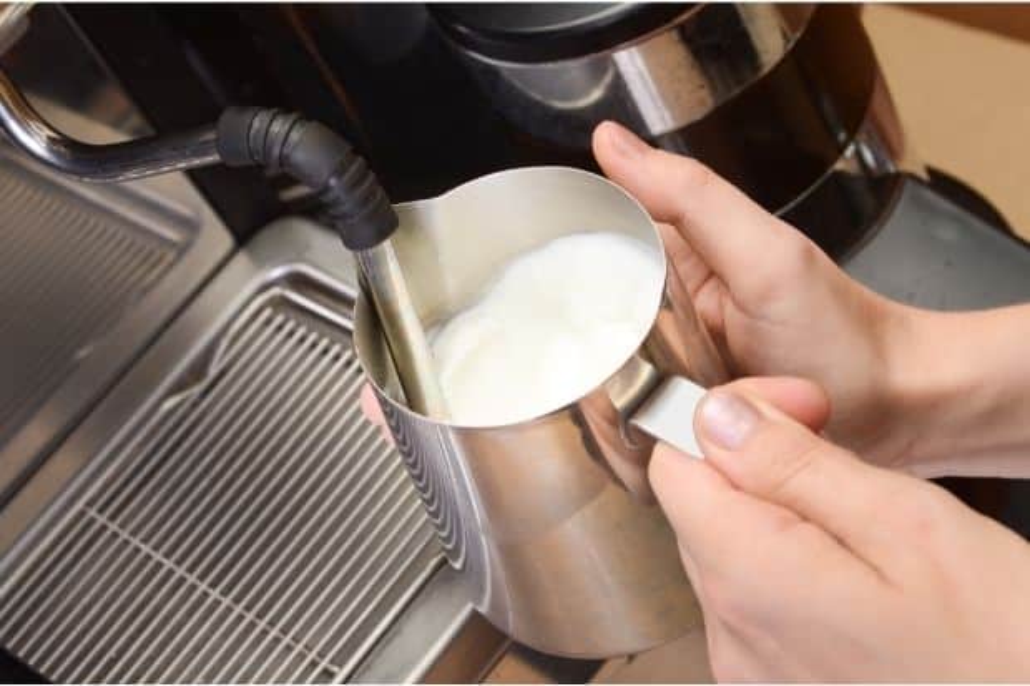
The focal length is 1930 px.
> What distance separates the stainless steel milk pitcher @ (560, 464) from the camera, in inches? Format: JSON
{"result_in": 20.0}
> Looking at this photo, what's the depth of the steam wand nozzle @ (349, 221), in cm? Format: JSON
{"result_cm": 50.7}
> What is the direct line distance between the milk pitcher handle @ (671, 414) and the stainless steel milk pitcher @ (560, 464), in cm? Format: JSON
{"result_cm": 3.2}
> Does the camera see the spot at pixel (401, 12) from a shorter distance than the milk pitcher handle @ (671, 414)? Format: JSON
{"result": false}
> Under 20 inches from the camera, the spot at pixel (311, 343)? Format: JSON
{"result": false}
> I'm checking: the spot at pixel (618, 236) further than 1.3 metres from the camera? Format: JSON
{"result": false}
